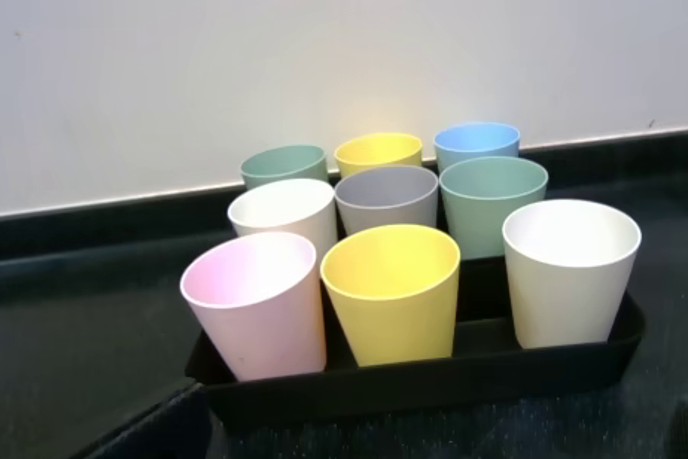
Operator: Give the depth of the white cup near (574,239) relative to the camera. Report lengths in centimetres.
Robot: ~29.6 centimetres
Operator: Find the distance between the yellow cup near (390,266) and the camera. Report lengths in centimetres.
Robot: ~30.1 centimetres
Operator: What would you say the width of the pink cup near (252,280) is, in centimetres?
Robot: ~6.4 centimetres
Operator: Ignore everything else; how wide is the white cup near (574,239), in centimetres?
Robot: ~6.5 centimetres
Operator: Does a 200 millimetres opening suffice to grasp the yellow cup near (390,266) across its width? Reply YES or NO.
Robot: YES
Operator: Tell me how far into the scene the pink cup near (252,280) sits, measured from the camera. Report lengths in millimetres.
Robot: ~300 millimetres
